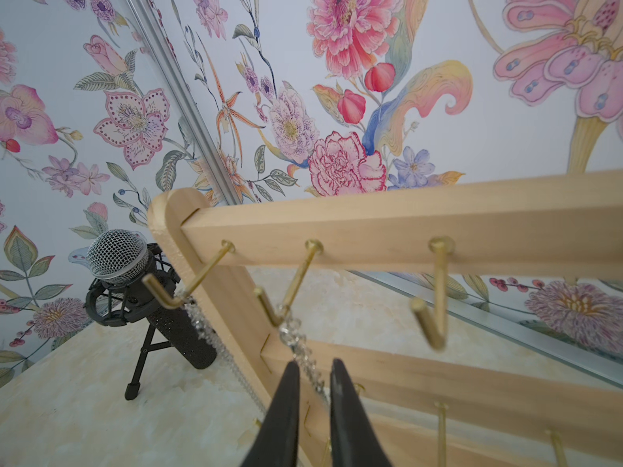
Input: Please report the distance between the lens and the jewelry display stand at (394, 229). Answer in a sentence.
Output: Seen from the camera, the jewelry display stand at (394, 229) lies at a depth of 77 mm.
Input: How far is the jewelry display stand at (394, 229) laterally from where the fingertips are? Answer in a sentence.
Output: Seen from the wrist camera, the jewelry display stand at (394, 229) is offset from the fingertips by 23 mm to the right.
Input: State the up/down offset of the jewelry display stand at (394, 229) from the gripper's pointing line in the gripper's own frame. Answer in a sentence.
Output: The vertical component of the jewelry display stand at (394, 229)'s offset from the gripper axis, in the wrist image, is 53 mm up.
